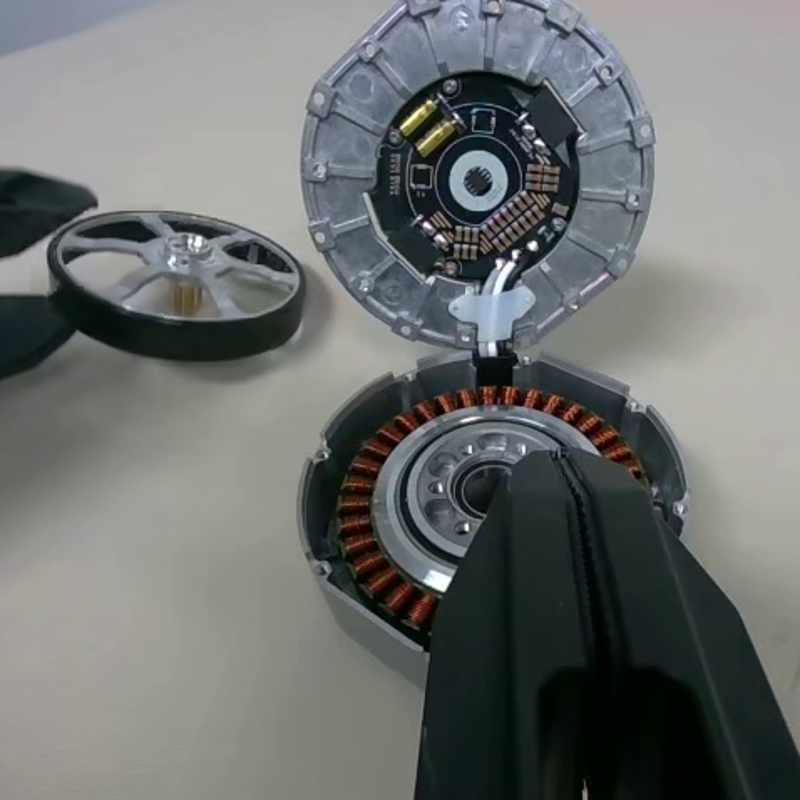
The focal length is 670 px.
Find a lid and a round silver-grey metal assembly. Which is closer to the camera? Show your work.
Lid: at (479, 138), depth ~ 17.5 cm
Round silver-grey metal assembly: at (171, 285), depth ~ 22.7 cm
Depths: 17.5 < 22.7
Answer: lid
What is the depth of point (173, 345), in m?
0.21
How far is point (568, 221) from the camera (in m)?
0.18
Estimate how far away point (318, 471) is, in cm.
16.9
